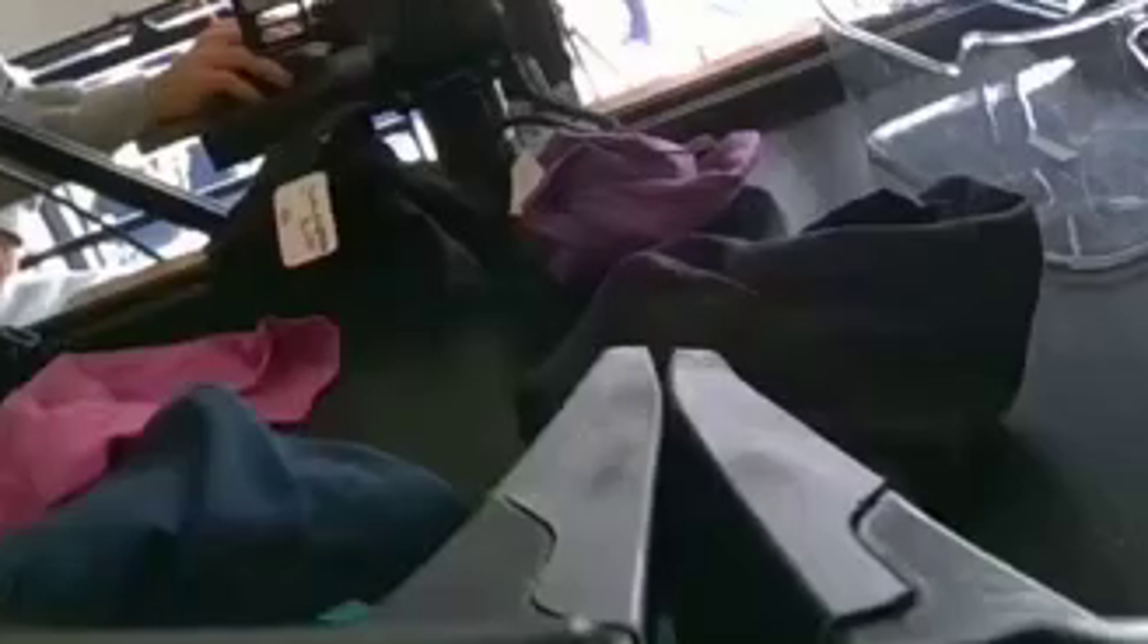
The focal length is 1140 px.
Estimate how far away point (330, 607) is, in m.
0.37
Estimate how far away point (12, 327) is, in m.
0.77
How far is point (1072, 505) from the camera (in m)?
0.34
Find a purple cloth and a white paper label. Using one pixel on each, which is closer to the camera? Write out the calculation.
Purple cloth: pixel (631, 194), depth ≈ 58.7 cm
White paper label: pixel (306, 197), depth ≈ 65.2 cm
Comparison: 58.7 < 65.2
Answer: purple cloth
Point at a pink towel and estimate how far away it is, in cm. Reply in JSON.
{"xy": [33, 449], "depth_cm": 50.6}
